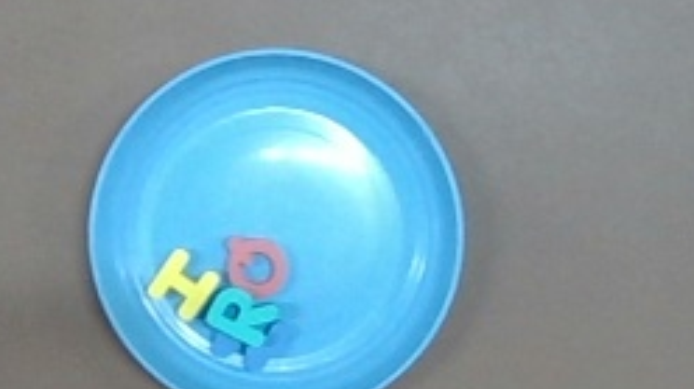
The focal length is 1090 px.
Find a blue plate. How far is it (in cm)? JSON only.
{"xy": [272, 208], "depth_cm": 59.0}
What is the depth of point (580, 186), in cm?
59.4
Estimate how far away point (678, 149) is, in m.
0.59
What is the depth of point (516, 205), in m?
0.59
